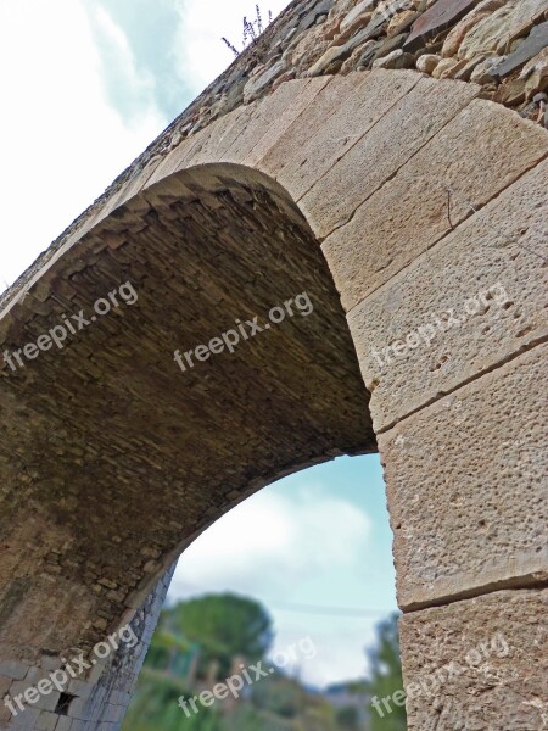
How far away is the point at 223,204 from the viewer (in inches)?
101

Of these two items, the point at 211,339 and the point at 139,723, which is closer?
the point at 211,339

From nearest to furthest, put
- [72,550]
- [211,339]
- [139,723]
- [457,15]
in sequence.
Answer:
[457,15] < [211,339] < [72,550] < [139,723]

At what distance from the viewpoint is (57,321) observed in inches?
147

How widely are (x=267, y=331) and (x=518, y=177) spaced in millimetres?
2402

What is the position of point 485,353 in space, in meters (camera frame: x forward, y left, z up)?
(0.98, -0.39, 0.02)

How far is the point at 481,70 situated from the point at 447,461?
103 centimetres

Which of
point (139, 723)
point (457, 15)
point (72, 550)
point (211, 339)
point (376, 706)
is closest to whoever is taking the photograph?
point (457, 15)

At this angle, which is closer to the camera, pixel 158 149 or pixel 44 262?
pixel 158 149

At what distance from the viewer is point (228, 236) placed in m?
2.77

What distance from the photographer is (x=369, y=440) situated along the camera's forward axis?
4.46 m

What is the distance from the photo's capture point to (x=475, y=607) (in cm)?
81

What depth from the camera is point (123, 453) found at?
185 inches

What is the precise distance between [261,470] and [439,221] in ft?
13.2

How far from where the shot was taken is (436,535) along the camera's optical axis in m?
0.91

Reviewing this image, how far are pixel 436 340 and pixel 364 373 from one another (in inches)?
7.1

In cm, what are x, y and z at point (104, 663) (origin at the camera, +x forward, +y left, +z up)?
(506, 163, -285)

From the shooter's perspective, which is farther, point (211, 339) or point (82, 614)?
point (82, 614)

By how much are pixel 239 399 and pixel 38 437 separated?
178cm

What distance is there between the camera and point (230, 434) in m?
4.51

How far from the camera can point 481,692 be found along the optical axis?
0.75m

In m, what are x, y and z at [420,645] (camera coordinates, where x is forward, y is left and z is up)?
(0.86, -0.24, -0.45)

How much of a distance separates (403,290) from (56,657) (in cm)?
504
